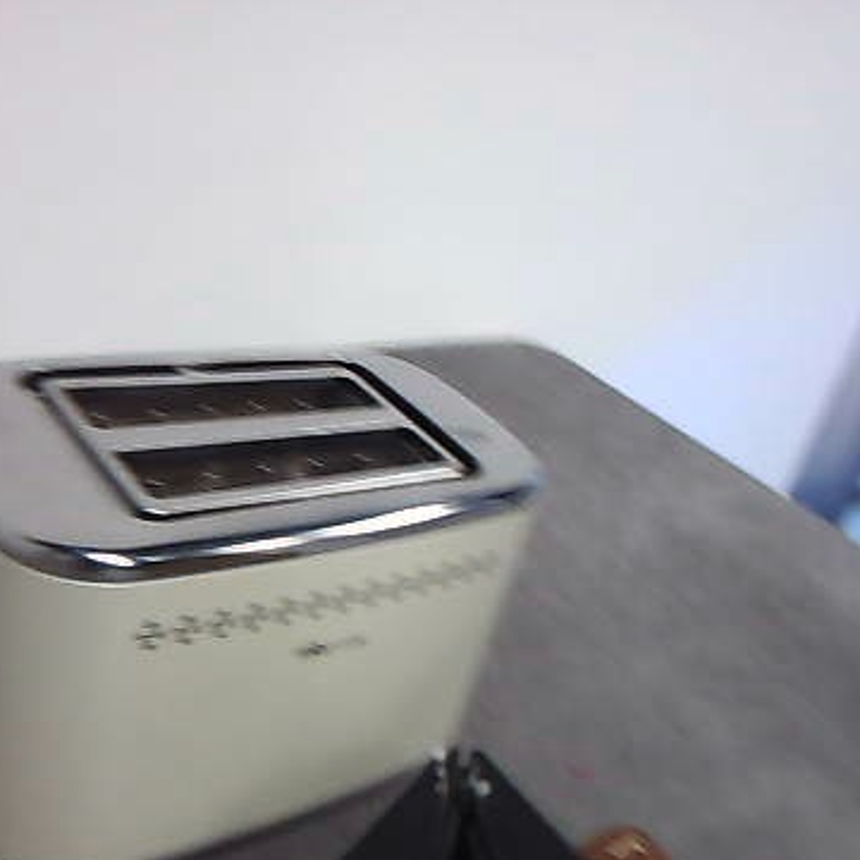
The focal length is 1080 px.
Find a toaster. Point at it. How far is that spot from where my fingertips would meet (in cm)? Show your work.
Where the fingertips would meet: pixel (468, 830), depth ≈ 12.3 cm
Toaster: pixel (204, 665), depth ≈ 40.0 cm
Ahead = object depth − fingertip depth = 40.0 − 12.3 = 27.7 cm
Right of the fingertips ≈ -9.5 cm
Down from the fingertips ≈ 0.6 cm
Distance = √(ahead² + right² + down²) = √(27.7² + (-9.5)² + 0.6²) = 29.3 cm
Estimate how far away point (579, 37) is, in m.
1.01
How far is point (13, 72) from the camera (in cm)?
71.3
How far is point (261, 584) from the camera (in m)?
0.39
